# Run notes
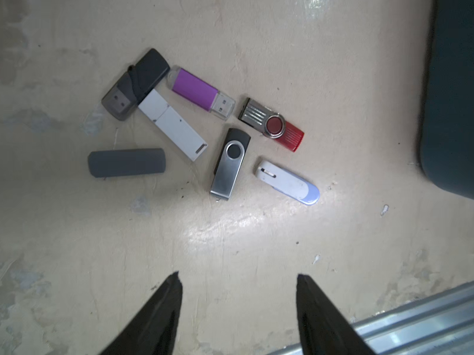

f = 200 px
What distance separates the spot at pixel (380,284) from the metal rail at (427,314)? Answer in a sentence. A string stretched from the spot at pixel (380,284) to the metal rail at (427,314) would measure 75 mm.
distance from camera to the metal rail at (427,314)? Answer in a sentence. The image puts the metal rail at (427,314) at a depth of 221 mm.
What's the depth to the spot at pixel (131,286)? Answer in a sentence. The distance between the lens and the spot at pixel (131,286) is 179 mm.
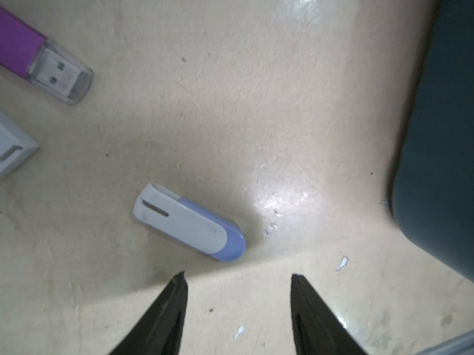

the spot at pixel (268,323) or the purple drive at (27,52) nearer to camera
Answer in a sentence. Measured from the camera, the closer of the spot at pixel (268,323) and the purple drive at (27,52) is the purple drive at (27,52).
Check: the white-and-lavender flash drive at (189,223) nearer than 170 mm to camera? Yes.
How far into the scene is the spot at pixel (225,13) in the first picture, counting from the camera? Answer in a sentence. The distance from the camera to the spot at pixel (225,13) in the first picture is 149 mm.
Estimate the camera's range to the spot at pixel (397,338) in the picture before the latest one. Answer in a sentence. The estimated depth of the spot at pixel (397,338) in the picture before the latest one from the camera is 218 mm.
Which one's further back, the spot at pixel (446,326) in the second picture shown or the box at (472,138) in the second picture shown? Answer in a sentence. Of the spot at pixel (446,326) in the second picture shown and the box at (472,138) in the second picture shown, the camera is farther from the spot at pixel (446,326) in the second picture shown.
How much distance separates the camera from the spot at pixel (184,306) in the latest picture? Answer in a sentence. The distance from the camera to the spot at pixel (184,306) in the latest picture is 95 mm.
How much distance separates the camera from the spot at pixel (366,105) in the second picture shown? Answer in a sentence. Looking through the camera, the spot at pixel (366,105) in the second picture shown is about 110 mm away.
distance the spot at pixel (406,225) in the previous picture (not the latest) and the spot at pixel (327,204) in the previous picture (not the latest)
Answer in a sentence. The distance separating the spot at pixel (406,225) in the previous picture (not the latest) and the spot at pixel (327,204) in the previous picture (not the latest) is roughly 92 mm.
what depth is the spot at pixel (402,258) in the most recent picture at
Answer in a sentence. From the look of it, the spot at pixel (402,258) in the most recent picture is 145 mm from the camera.
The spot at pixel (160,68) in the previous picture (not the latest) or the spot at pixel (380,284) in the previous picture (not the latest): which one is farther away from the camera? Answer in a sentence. Of the spot at pixel (160,68) in the previous picture (not the latest) and the spot at pixel (380,284) in the previous picture (not the latest), the one with the larger depth is the spot at pixel (380,284) in the previous picture (not the latest).
